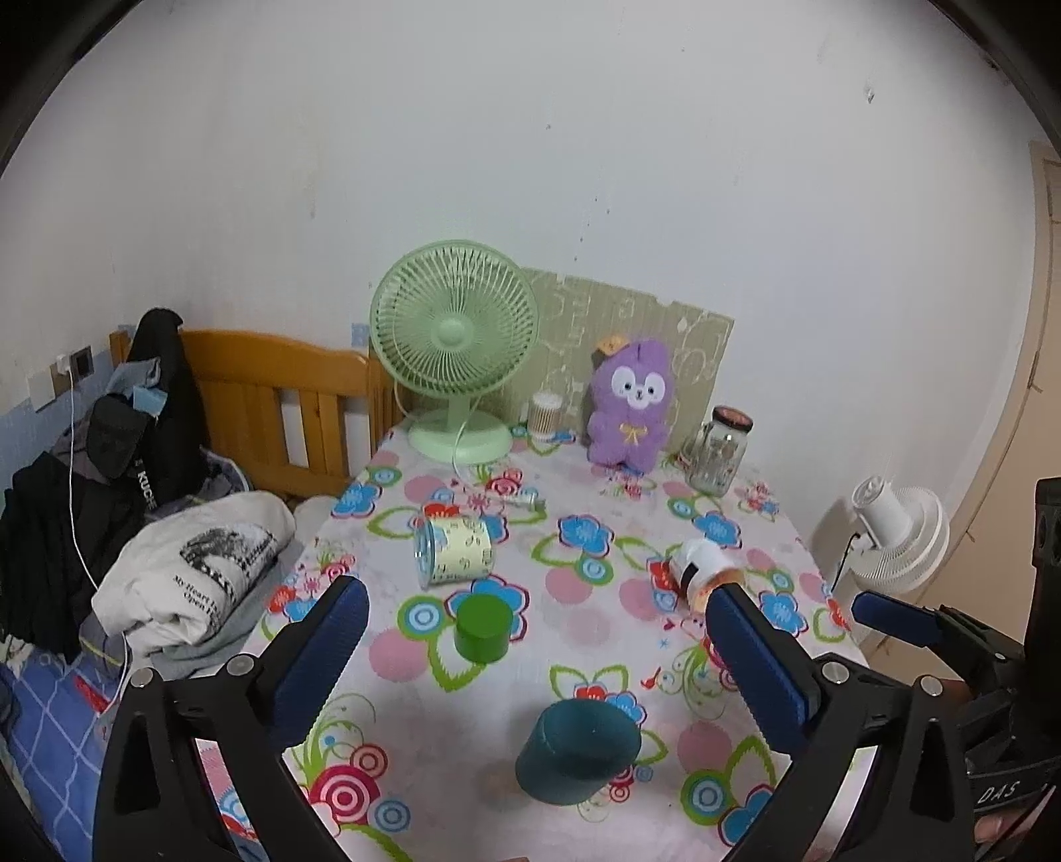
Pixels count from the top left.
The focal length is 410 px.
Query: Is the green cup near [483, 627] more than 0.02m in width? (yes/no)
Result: Yes.
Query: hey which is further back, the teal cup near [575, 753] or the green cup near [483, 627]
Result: green cup
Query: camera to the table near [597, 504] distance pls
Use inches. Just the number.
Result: 23.1
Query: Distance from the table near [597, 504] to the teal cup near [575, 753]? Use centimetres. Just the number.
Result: 41.9
